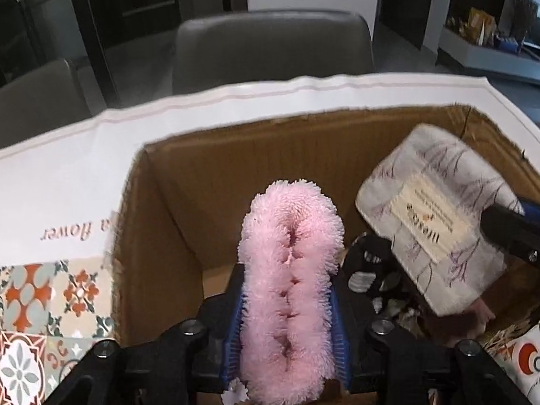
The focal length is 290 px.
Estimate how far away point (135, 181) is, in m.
0.136
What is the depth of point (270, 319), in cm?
8.6
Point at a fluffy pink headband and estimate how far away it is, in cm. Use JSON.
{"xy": [291, 244], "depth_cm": 10.3}
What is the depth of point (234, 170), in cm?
17.6
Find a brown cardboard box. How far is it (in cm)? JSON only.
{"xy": [192, 186], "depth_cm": 17.7}
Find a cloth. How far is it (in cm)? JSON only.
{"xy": [426, 197], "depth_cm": 14.8}
